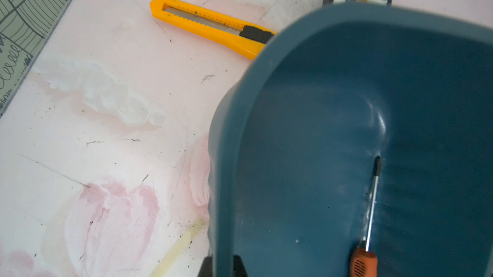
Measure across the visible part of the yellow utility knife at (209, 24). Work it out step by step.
Real size ≈ 2.8 cm
Edge pixels: (205, 37), (215, 11)
Size in the image = sqrt((215 - 205)^2 + (37 - 11)^2) = 28 px
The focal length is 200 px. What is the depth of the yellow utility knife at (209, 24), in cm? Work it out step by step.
Distance = focal length * real size / size in the image = 200 * 2.8 / 28 = 20.0 cm
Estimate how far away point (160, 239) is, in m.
0.199
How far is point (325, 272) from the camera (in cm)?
16.9
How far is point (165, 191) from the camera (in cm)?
20.6
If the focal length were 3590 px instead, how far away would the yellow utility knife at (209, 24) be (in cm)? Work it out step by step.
Distance = focal length * real size / size in the image = 3590 * 2.8 / 28 = 359.0 cm
